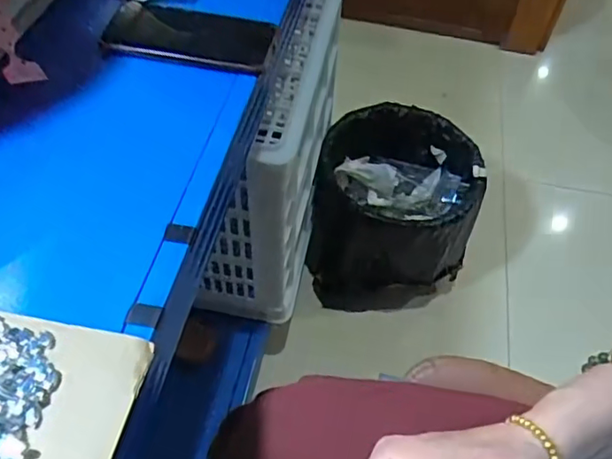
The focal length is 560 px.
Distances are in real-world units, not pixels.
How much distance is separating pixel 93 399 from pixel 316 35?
662 millimetres

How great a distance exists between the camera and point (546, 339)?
1.57m

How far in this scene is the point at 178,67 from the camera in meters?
0.54

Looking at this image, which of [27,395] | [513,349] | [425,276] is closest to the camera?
[27,395]

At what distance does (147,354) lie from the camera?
0.36m

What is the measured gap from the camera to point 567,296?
1.53 metres

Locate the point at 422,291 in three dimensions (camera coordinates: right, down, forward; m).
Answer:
(0.235, 0.125, 1.102)

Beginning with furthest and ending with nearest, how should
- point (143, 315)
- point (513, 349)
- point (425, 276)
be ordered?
point (513, 349) > point (425, 276) > point (143, 315)

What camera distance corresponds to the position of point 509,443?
276 mm

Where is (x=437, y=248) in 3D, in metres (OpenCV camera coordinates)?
(0.227, 0.033, 0.951)

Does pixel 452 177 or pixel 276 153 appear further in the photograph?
pixel 452 177

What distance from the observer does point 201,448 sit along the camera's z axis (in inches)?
34.93

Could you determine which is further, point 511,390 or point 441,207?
point 441,207

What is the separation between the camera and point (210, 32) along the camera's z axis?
601 mm

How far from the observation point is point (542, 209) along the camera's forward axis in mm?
1374

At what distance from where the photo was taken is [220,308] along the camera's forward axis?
0.96 m

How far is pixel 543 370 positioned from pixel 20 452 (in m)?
1.55

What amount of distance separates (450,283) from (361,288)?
0.622 feet

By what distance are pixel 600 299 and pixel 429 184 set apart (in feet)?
2.70

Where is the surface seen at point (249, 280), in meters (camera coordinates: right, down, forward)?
(-0.089, 0.081, 0.885)

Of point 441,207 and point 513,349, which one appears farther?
point 513,349

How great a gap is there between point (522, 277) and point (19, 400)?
1371mm

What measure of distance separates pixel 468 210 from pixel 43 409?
0.74 m
